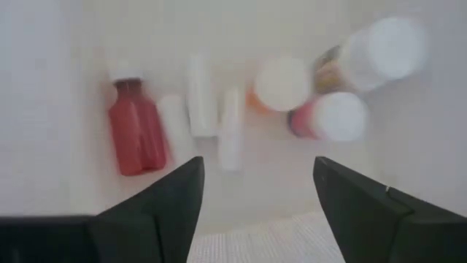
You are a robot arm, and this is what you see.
Which way does the white-capped vial travel if it's shoved inward, toward the photo's middle, right or left?
=> left
Compared with the red bottle seen at (135, 135), does the white-capped vial have more room between it and the photo's bottom edge?
=> yes
If a tape measure were stretched from the red bottle seen at (135, 135) to the white-capped vial, which way would it unroll in the image, right or left?
=> right
If the gripper ignored the item closer to the image's top edge, which of the white-capped vial or the red bottle seen at (135, 135) would it pick?
=> the red bottle
